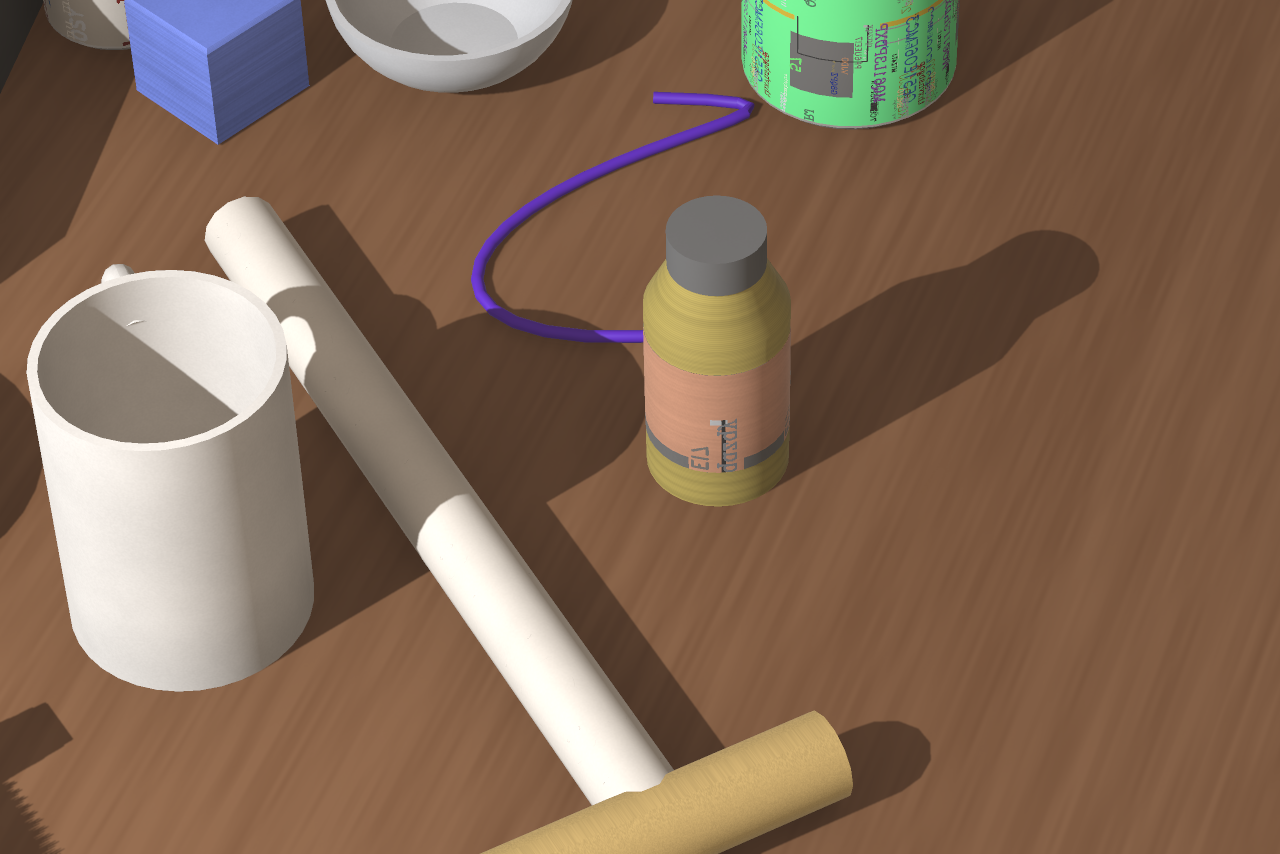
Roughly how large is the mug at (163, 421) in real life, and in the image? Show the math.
True span ≈ 12.5 cm
Edge pixels: (147, 272), (194, 690)
Apparent span = √((194 − 147)² + (690 − 272)²) = 421 px
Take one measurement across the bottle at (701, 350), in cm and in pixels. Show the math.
True span ≈ 4.4 cm
Edge pixels: (644, 350), (790, 350)
Apparent span = 790 − 644 = 146 px
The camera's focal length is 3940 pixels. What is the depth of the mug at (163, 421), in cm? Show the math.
Depth = focal length × true span / apparent span = 3940 × 12.5 / 421 = 117.0 cm
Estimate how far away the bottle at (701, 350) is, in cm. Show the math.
Depth = focal length × true span / apparent span = 3940 × 4.4 / 146 = 118.7 cm
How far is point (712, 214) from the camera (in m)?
1.168
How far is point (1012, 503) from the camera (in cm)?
121.4
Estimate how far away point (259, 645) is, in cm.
116.4
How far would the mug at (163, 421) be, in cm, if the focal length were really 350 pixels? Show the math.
Depth = focal length × true span / apparent span = 350 × 12.5 / 421 = 10.4 cm
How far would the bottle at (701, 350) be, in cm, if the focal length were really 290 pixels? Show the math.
Depth = focal length × true span / apparent span = 290 × 4.4 / 146 = 8.7 cm
